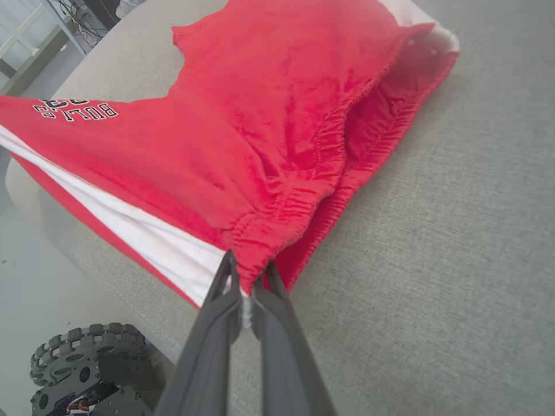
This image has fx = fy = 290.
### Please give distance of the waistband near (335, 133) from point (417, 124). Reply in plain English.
Best guess: 5.9 cm.

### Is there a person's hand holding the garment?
No, a gripper is.

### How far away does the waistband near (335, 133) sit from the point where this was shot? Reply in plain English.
About 16.8 cm.

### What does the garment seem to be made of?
It seems to be made of a soft, stretchy fabric.

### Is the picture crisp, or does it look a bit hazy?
It looks a bit hazy and soft, with slightly washed-out contrast.

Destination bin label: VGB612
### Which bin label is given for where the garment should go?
The garment should go to the bin labelled VGB612.

